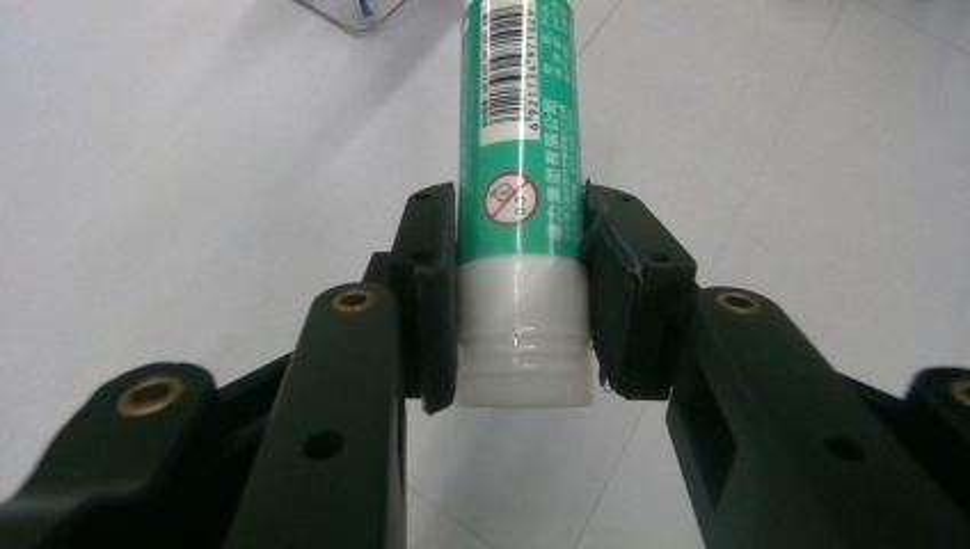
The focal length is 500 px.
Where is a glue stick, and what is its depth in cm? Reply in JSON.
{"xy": [522, 309], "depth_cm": 7.7}
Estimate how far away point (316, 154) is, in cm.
19.0
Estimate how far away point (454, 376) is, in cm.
7.9
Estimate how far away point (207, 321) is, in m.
0.164
